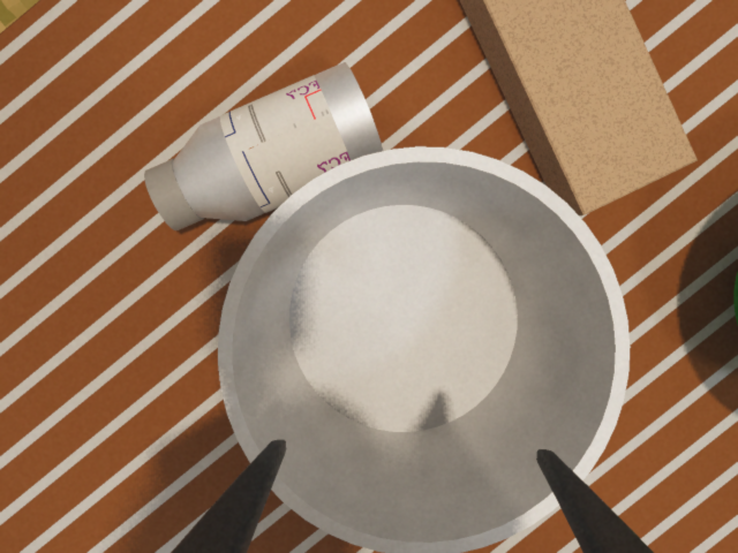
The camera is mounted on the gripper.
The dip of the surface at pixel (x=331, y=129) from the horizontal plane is 14°.
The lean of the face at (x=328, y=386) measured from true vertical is 90°.
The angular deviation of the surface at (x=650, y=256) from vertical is 90°.
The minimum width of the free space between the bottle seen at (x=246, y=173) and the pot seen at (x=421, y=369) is 1 centimeter.
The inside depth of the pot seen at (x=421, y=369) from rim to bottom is 10 centimeters.
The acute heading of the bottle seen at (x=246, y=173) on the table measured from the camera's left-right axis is 23°.
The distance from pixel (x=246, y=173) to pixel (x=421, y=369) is 13 centimeters.
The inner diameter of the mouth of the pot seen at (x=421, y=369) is 12 centimeters.
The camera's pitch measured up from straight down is 2°.
